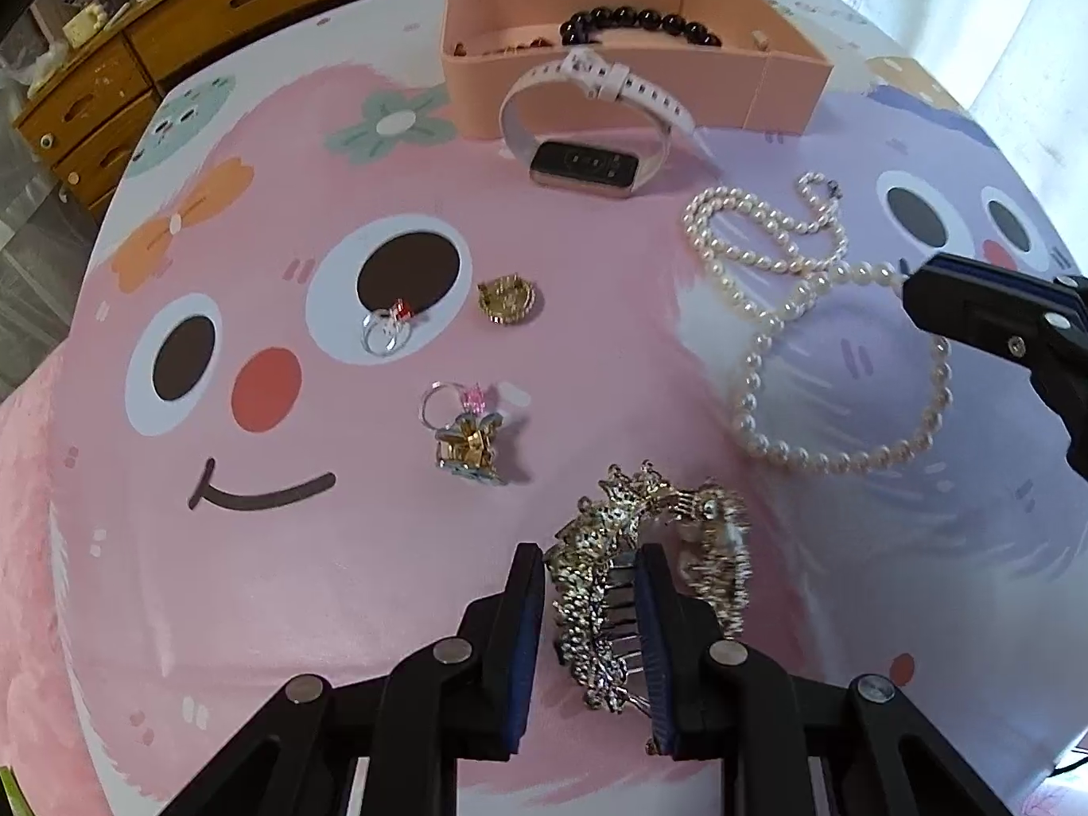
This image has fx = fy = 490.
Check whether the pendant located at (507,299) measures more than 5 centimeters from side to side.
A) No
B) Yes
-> A)
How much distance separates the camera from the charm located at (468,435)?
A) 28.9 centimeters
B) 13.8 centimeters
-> B)
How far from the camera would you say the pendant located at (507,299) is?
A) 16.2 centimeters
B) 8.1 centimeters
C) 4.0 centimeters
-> A)
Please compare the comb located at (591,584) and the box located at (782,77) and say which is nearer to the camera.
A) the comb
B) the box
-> A)
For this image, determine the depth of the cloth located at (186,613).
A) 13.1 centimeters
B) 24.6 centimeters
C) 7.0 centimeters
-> A)
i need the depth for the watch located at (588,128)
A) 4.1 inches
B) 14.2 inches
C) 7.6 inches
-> C)
